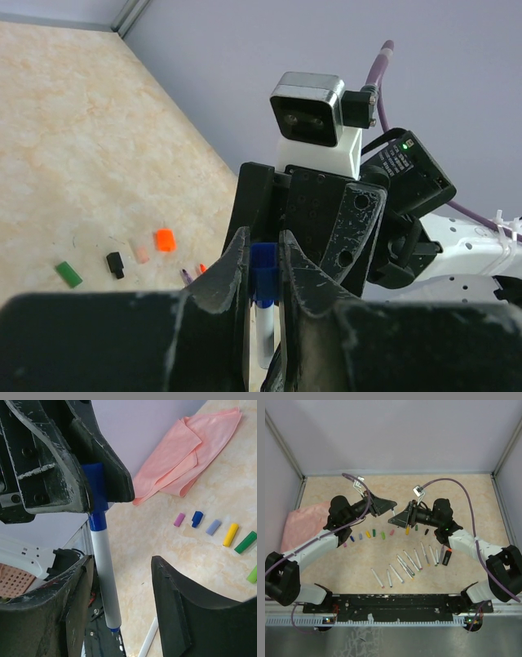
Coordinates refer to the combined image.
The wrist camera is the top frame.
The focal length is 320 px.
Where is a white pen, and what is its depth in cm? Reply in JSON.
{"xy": [264, 330], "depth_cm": 15.7}
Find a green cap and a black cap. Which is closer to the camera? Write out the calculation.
Green cap: pixel (68, 273), depth: about 35.6 cm
Black cap: pixel (115, 262), depth: about 40.1 cm
Comparison: 35.6 < 40.1
Closer to the camera: green cap
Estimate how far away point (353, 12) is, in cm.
62.3
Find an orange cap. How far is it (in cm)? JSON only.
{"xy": [164, 239], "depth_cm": 48.4}
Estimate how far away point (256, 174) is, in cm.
20.8
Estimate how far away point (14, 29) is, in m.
0.495
